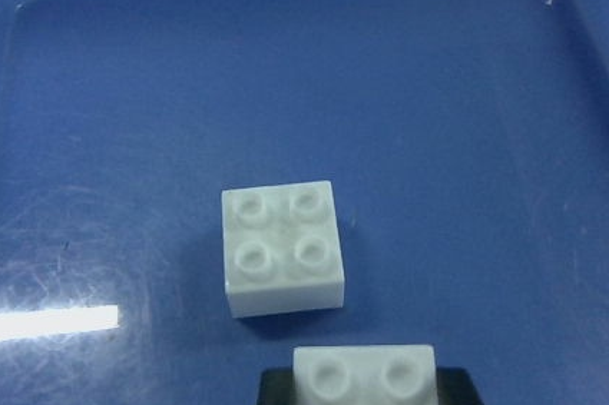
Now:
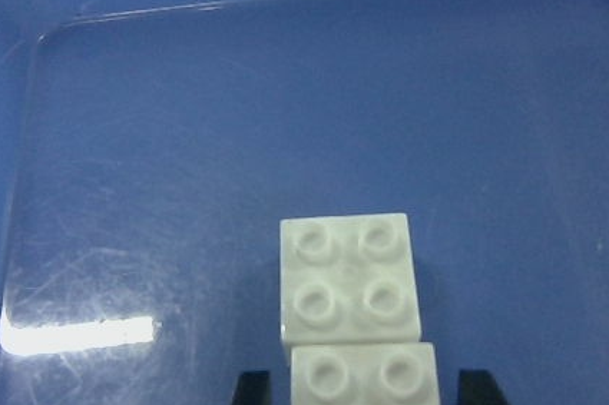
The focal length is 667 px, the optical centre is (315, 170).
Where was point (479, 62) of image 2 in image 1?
[404, 37]
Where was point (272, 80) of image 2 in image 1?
[223, 49]
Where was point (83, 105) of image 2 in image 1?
[55, 67]
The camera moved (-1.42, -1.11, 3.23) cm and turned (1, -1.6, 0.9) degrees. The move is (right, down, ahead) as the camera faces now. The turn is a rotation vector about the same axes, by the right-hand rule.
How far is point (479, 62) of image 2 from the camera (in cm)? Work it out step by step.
Match in image 1: (404, 37)
Lens distortion: small
Without the rotation = (404, 37) rotated by (-1, 1.6, -0.9) degrees = (421, 47)
Shift in x = 421 − 479 = -58 px
Pixels from centre = 421 − 315 = 106 px
Depth = (focal length × move right − pixels from centre × move ahead) ÷ shift = (667 × (-1.42) − 106 × 3.23) ÷ (-58) = (-947.14 − 342.38) ÷ (-58) = -1289.52 ÷ (-58) = 22.2 cm
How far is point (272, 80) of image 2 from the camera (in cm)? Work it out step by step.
Match in image 1: (223, 49)
Lens distortion: small
Without the rotation = (223, 49) rotated by (-1, 1.6, -0.9) degrees = (240, 63)
Shift in x = 240 − 272 = -32 px
Pixels from centre = 240 − 315 = -75 px
Depth = (focal length × move right − pixels from centre × move ahead) ÷ shift = (667 × (-1.42) − (-75) × 3.23) ÷ (-32) = (-947.14 − (-242.25)) ÷ (-32) = -704.89 ÷ (-32) = 22.0 cm
